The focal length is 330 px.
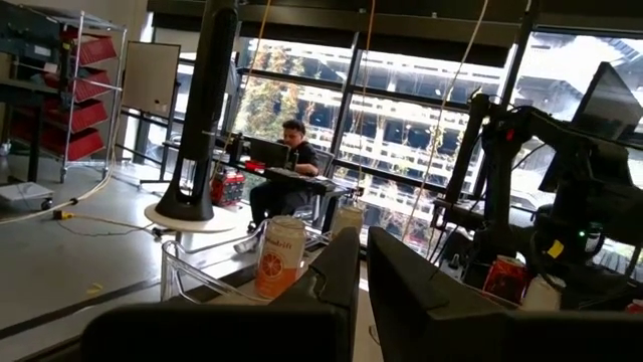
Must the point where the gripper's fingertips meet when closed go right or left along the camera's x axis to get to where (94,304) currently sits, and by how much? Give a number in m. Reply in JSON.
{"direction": "left", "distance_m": 1.252}

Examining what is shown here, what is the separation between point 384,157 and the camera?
3460mm

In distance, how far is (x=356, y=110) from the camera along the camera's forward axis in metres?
3.54

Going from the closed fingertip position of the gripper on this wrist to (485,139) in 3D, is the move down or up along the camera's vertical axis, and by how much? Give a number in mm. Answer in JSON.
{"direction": "up", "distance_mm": 124}

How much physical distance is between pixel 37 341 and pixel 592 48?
13.842 ft

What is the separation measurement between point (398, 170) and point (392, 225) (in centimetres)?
59.1

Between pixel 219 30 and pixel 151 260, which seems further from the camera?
pixel 151 260

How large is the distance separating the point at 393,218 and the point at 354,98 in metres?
1.37

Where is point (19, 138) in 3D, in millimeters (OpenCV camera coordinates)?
(-3278, -497, 3460)

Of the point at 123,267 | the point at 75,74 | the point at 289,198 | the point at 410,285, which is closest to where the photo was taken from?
the point at 410,285

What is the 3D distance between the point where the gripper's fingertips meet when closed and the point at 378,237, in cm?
1.7

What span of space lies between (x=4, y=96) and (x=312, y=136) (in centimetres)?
263.9

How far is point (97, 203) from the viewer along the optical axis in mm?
3129

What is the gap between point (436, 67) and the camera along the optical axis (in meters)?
3.22

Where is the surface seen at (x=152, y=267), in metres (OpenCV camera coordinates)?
(-1.196, 0.579, 2.242)

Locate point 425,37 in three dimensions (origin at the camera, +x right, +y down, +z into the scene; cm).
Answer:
(99.7, -144.8, 319.3)

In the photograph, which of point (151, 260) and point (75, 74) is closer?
point (151, 260)

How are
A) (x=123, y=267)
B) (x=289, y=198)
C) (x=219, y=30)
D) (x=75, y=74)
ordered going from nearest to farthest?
1. (x=219, y=30)
2. (x=123, y=267)
3. (x=289, y=198)
4. (x=75, y=74)

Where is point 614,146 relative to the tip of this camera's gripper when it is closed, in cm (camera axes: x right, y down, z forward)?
(43.1, -7.7, 38.0)

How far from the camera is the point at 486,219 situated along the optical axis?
703 mm

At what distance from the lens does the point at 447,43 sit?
10.352 feet

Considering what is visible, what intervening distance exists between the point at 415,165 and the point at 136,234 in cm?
266.0

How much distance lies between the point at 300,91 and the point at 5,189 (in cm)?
278.0

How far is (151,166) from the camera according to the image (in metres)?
4.08

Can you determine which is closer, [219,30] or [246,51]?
[219,30]

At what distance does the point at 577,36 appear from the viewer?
2.79 m

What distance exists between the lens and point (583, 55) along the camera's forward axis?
9.119ft
